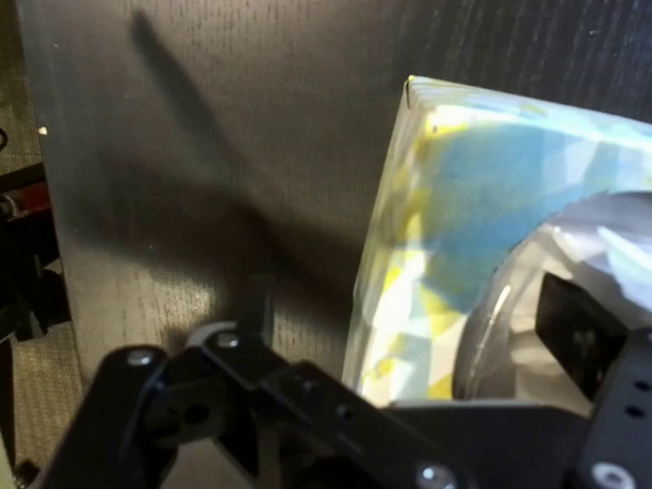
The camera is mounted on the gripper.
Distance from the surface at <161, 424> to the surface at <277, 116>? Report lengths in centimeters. 17.9 cm.
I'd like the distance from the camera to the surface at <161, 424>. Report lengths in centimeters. 10.5 cm.
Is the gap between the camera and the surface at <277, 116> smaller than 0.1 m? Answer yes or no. No.
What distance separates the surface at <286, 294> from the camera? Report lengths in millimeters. 286 mm.
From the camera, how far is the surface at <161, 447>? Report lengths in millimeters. 111 mm.
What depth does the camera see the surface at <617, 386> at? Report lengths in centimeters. 9.4 cm.
